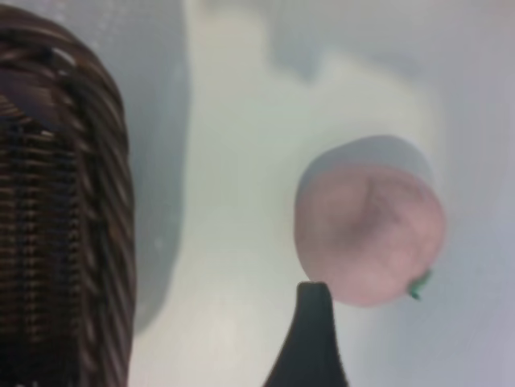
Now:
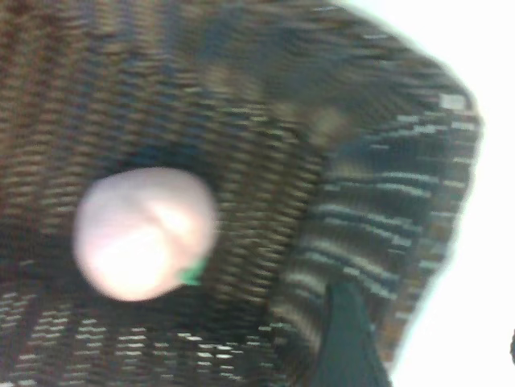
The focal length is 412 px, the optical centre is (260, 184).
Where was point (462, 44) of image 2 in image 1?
out of view
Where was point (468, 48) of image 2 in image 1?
out of view
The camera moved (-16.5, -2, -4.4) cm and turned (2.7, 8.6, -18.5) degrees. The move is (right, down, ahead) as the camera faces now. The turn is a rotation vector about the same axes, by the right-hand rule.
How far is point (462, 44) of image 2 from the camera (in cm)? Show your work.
In image 1: out of view, so can't triangulate
Depth by eye ≈ 25.3 cm
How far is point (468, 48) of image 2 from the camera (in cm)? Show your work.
In image 1: out of view, so can't triangulate
Depth by eye ≈ 25.4 cm
